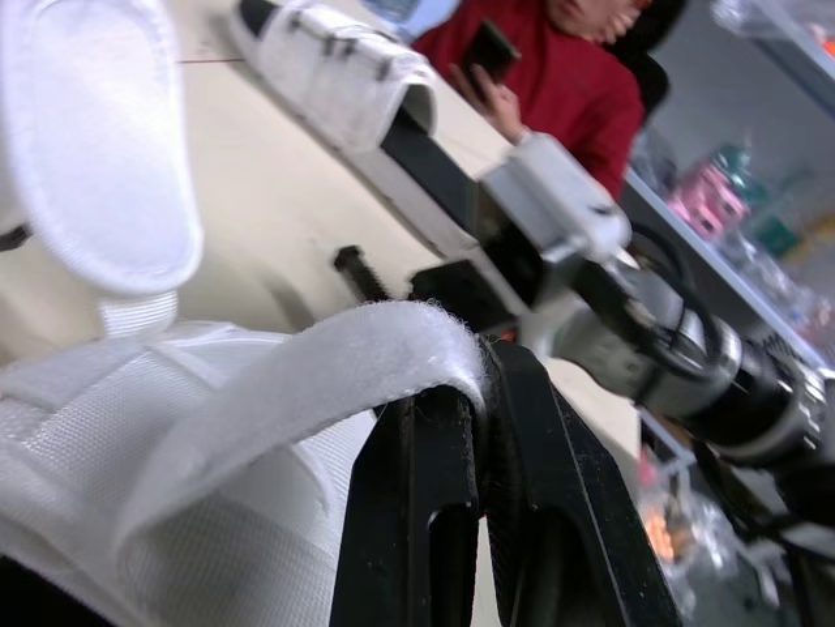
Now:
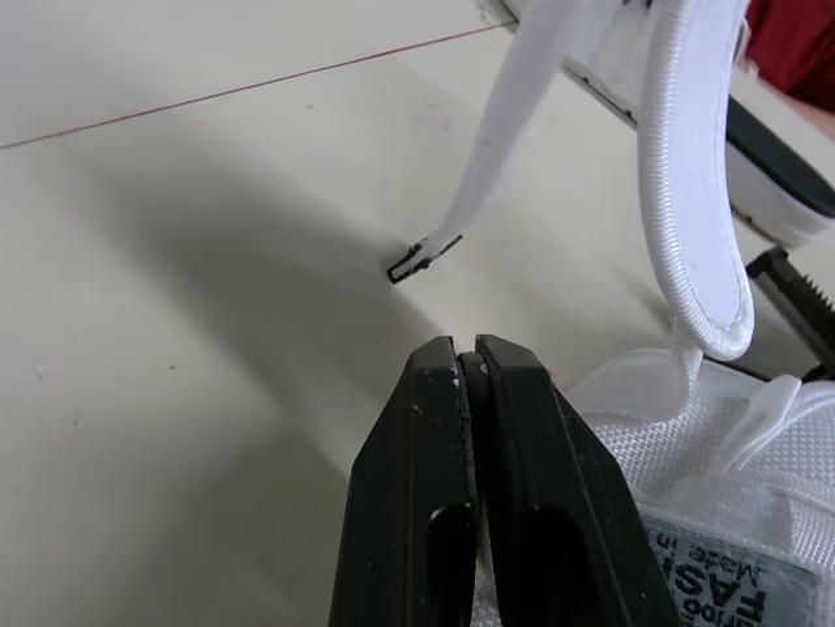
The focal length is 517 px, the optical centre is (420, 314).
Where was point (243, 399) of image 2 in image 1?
out of view
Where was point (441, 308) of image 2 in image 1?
[30, 300]
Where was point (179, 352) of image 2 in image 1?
out of view
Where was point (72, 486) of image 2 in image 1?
out of view
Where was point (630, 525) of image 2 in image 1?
on the gripper
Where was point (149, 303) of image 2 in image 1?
out of view
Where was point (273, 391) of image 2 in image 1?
out of view
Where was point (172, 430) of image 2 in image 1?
out of view
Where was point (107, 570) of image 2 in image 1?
out of view
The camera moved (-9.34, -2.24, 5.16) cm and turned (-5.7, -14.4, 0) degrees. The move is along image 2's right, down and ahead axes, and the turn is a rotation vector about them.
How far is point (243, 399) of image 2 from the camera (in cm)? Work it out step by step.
Same point in image 1: out of view, so can't triangulate
Depth ≈ 11.2 cm
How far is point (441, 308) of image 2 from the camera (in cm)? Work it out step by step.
Same point in image 1: (30, 300)
Lens distortion: small
Without the rotation = (30, 300) rotated by (5.7, 14.4, 0) degrees = (203, 253)
Parallax in x = 203 − 441 = -238 px
Pixels from centre = 203 − 420 = -217 px
Depth = (focal length × move right − pixels from centre × move ahead) ÷ parallax = (517 × (-9.34) − (-217) × 5.16) ÷ (-238) = (-4828.78 − (-1119.72)) ÷ (-238) = -3709.06 ÷ (-238) = 15.6 cm
